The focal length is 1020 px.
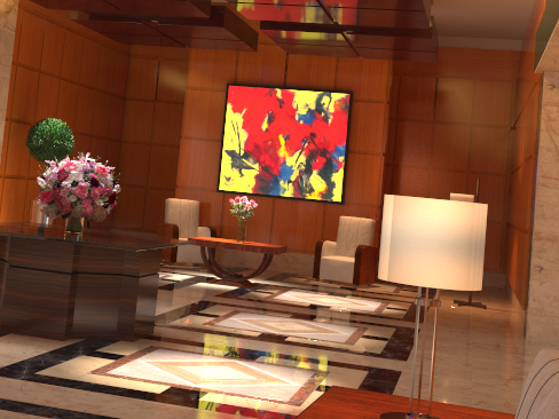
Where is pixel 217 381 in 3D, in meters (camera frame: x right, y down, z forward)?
(-0.40, 1.09, 6.63)

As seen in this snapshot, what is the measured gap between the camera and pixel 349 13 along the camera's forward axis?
11225 mm

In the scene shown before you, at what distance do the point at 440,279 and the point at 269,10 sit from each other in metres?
8.58

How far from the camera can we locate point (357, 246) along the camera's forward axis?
14716mm

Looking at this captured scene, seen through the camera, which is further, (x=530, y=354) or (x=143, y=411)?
(x=530, y=354)

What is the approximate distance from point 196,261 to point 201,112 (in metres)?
2.47

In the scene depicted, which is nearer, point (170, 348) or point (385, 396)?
point (385, 396)

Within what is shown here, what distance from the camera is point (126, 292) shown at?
7798mm

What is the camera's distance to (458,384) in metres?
7.60

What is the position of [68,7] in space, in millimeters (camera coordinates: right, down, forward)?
(-2648, -2526, 12410)

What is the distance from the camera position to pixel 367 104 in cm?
1569

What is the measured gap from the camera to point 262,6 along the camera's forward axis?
11232 millimetres

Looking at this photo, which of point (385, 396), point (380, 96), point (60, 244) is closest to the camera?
point (385, 396)

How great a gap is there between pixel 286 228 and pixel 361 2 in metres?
5.93

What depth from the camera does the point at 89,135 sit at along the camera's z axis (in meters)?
17.2

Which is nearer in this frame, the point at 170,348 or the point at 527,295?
the point at 170,348

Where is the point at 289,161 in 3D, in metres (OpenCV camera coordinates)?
(0.15, -0.74, 15.84)

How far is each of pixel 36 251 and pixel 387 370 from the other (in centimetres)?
276

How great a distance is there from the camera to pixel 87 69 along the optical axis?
1665 centimetres

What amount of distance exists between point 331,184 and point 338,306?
407 centimetres

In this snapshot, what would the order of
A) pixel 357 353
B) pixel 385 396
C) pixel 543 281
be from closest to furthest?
pixel 385 396, pixel 357 353, pixel 543 281

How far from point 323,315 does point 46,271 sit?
407cm

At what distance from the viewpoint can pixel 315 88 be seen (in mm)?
15832
